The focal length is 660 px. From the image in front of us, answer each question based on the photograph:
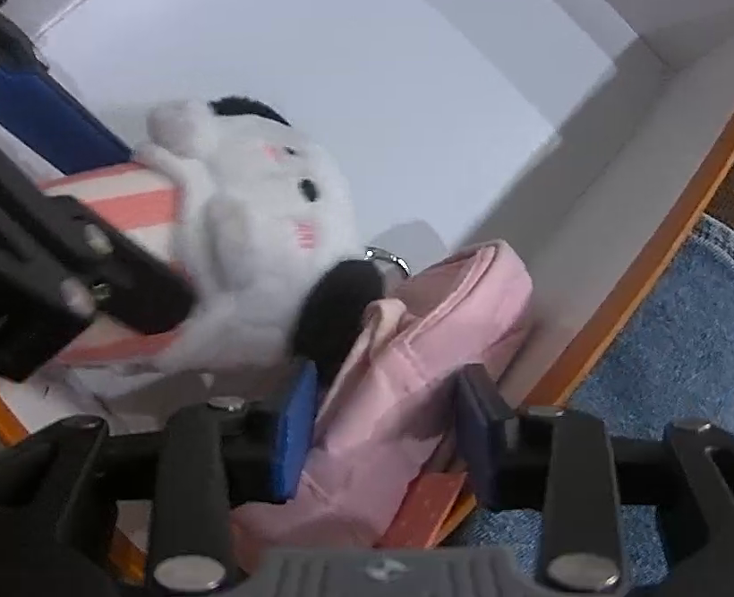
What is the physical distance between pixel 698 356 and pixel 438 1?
0.593ft

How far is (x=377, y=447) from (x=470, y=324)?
0.122 ft

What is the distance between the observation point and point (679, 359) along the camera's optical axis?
18.4cm

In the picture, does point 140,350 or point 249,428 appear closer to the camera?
point 249,428

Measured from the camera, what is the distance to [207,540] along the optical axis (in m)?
0.066

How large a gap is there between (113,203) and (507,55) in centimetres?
18.4

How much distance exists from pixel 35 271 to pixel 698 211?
0.151 metres

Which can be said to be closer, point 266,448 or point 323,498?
point 266,448

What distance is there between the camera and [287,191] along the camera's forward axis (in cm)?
17.7

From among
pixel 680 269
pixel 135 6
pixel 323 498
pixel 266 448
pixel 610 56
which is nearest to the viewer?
pixel 266 448

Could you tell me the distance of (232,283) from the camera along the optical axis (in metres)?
0.170

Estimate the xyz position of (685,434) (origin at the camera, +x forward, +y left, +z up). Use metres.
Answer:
(0.086, -0.044, -0.020)

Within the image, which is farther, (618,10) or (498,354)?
(618,10)

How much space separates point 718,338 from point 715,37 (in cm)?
14.3

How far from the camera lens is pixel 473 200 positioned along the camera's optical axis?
26.0cm

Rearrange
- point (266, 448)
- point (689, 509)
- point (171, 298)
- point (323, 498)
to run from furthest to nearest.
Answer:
point (171, 298), point (323, 498), point (266, 448), point (689, 509)

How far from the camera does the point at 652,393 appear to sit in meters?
0.177

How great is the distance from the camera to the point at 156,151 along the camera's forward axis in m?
0.177

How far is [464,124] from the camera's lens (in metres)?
0.263

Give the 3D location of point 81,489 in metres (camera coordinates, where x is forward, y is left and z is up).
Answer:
(0.072, 0.034, -0.023)

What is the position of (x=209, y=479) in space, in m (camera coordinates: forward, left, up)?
(0.079, 0.019, -0.023)

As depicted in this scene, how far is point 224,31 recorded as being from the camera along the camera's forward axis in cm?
24.8

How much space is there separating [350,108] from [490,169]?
6.2cm
